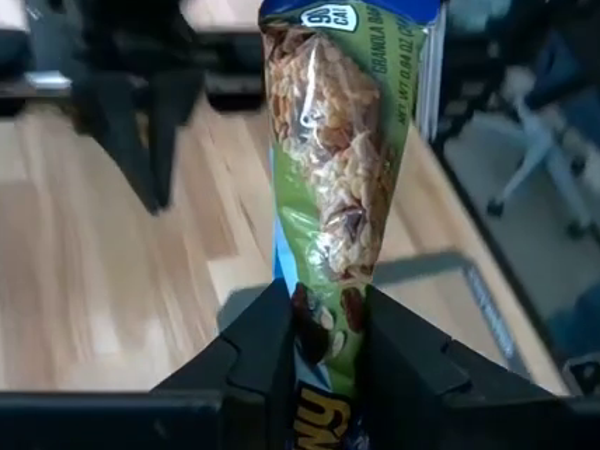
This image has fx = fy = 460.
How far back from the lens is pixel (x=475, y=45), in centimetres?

Estimated at 74 centimetres.

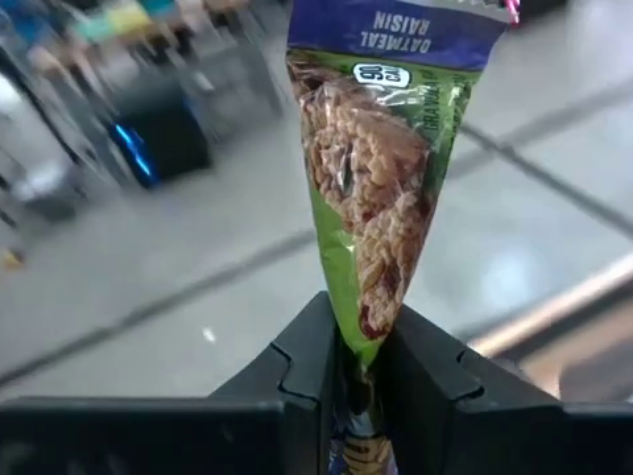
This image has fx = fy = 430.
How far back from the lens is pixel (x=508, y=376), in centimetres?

Estimated at 6 centimetres.

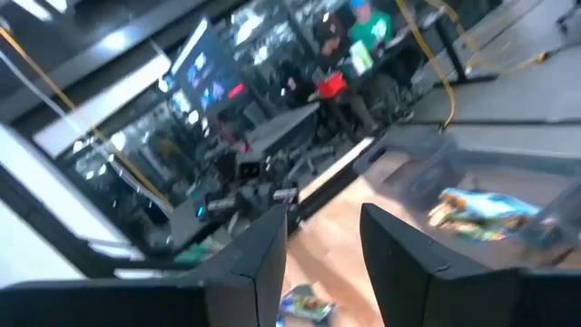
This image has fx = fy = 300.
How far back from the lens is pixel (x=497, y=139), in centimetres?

Estimated at 219 centimetres.

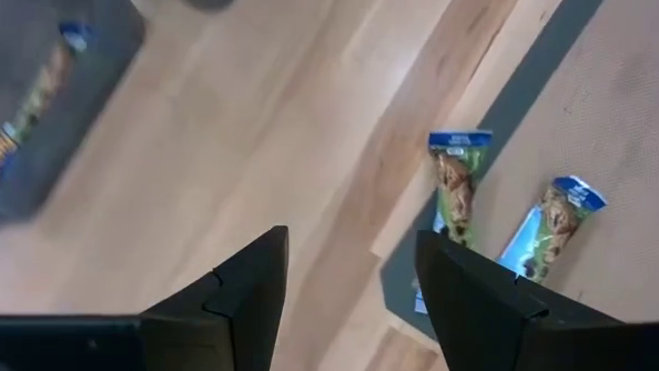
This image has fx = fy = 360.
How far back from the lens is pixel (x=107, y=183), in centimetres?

Estimated at 26 centimetres.

